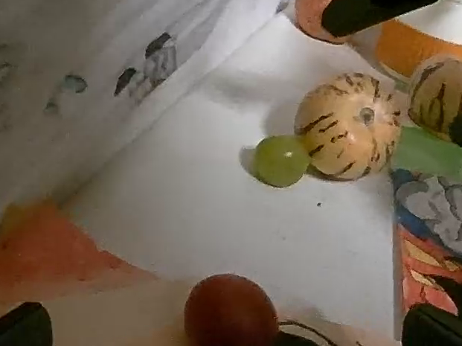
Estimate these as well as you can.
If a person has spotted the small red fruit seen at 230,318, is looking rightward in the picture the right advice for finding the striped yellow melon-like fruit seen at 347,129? Yes.
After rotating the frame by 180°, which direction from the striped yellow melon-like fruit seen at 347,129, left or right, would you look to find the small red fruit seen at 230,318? Right.
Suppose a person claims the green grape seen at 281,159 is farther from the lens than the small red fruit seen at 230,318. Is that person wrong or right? Right.
